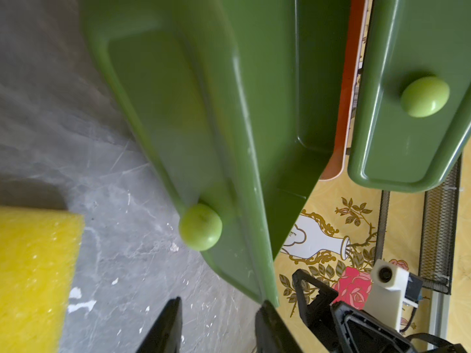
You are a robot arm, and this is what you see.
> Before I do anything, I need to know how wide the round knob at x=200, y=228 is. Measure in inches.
0.9 in
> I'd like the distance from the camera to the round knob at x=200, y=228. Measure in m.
0.111 m
